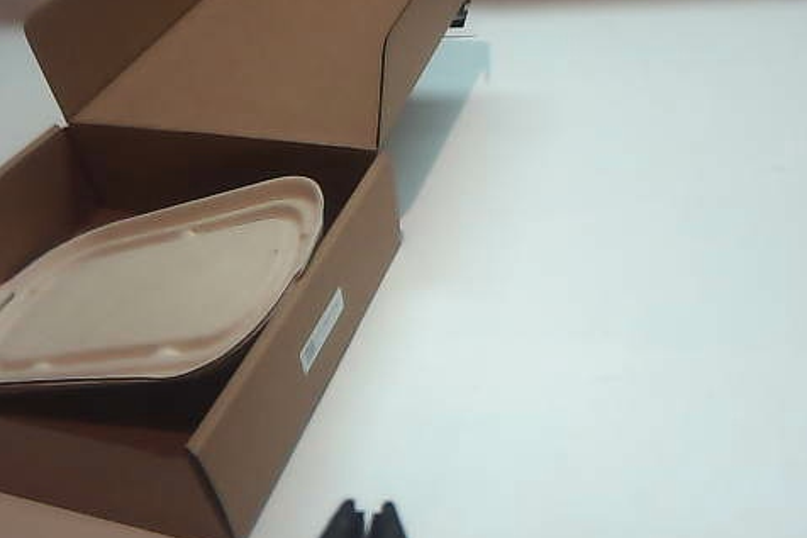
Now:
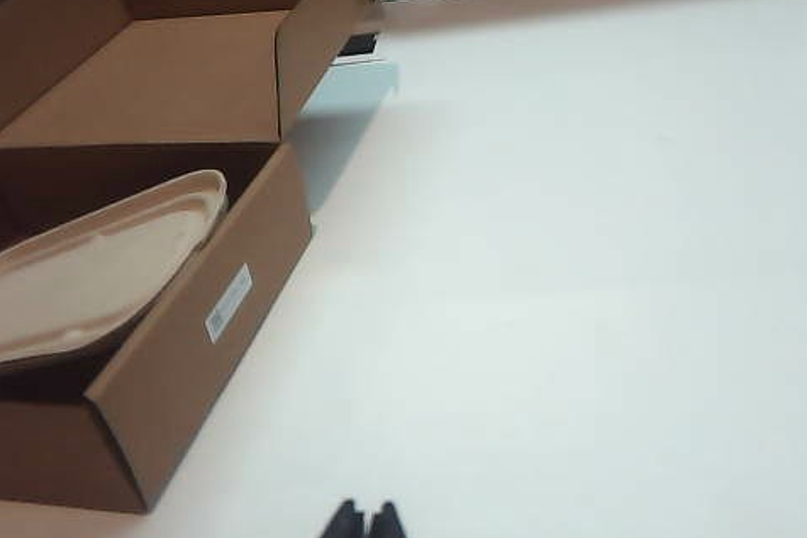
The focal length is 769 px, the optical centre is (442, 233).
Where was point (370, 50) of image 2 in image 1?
[461, 23]
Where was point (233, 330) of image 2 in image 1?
[323, 356]
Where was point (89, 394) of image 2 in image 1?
[191, 447]
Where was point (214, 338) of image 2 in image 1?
[306, 369]
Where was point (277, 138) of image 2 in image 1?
[374, 145]
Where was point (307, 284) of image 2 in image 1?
[395, 301]
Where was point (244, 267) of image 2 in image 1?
[338, 291]
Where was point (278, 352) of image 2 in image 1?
[365, 379]
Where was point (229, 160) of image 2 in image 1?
[324, 162]
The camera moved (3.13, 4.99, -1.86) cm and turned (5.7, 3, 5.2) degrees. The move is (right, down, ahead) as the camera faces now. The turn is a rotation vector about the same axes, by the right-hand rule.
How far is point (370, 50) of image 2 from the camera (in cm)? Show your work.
Same point in image 1: (461, 23)
Lens distortion: small
With the camera's turn undone = (461, 23) rotated by (-5.7, -3, -5.2) degrees = (405, 104)
Disparity in y = 104 − 50 = 54 px
Pixels from centre = 104 − 233 = -129 px
Depth = (focal length × move down − pixels from centre × move ahead) / disparity = (769 × 4.99 − (-129) × (-1.86)) / 54 = (3837.31 − 239.94) / 54 = 3597.37 / 54 = 66.6 cm
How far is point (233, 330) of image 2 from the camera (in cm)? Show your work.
Same point in image 1: (323, 356)
Lens distortion: small
With the camera's turn undone = (323, 356) rotated by (-5.7, -3, -5.2) degrees = (294, 450)
Disparity in y = 450 − 330 = 120 px
Pixels from centre = 450 − 233 = 217 px
Depth = (focal length × move down − pixels from centre × move ahead) / disparity = (769 × 4.99 − 217 × (-1.86)) / 120 = (3837.31 − (-403.62)) / 120 = 4240.93 / 120 = 35.3 cm
